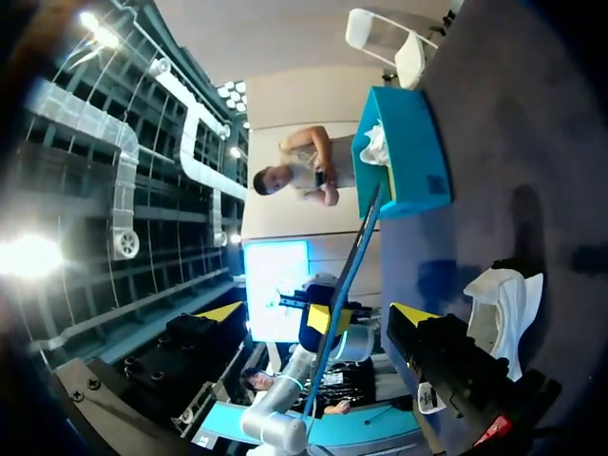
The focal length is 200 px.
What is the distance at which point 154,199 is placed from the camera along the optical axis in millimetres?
3181

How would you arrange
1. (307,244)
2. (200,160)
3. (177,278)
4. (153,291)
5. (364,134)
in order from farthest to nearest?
1. (200,160)
2. (177,278)
3. (153,291)
4. (307,244)
5. (364,134)

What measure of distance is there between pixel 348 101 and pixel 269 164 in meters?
1.292

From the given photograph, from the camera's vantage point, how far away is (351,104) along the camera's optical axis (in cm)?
214.5

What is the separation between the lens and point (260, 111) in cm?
212.0

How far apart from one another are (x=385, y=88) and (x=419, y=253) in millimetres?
463

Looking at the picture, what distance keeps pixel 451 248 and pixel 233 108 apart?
5.941 metres

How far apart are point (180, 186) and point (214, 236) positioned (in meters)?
1.705

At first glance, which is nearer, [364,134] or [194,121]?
[364,134]

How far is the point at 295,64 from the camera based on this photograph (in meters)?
1.418

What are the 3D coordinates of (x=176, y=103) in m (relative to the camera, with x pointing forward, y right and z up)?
(3.051, -3.330, 3.078)

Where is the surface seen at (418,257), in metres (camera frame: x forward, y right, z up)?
(0.547, 0.304, -0.073)

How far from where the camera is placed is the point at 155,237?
3.278 meters

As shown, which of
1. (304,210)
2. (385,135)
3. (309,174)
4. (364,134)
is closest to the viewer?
(385,135)

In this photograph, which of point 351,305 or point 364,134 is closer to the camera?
point 351,305

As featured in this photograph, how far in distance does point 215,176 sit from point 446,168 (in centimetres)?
541.9

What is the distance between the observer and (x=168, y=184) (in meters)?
3.571

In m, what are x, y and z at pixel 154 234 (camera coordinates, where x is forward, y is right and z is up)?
(3.241, -3.504, -0.009)

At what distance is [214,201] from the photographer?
485.8cm

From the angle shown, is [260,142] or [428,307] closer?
[428,307]

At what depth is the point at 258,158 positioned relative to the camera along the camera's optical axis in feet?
7.456

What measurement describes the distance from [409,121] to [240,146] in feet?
19.779

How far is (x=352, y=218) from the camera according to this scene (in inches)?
81.16
